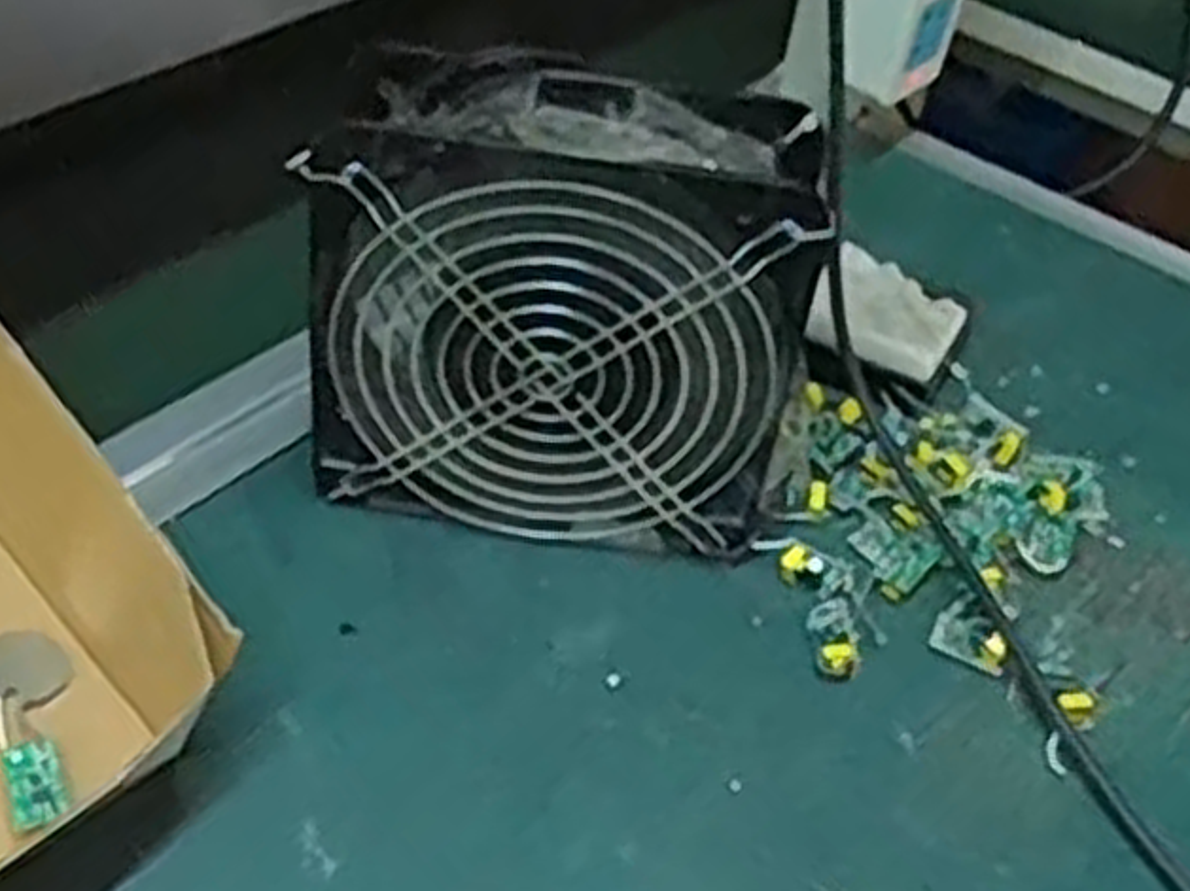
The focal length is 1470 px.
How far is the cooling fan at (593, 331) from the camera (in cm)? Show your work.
Edges: (311, 245), (830, 245)
Actual span ≈ 16.8 cm
Apparent span = 830 - 311 = 519 px
Depth = focal length × actual span / apparent span = 1470 × 16.8 / 519 = 47.6 cm
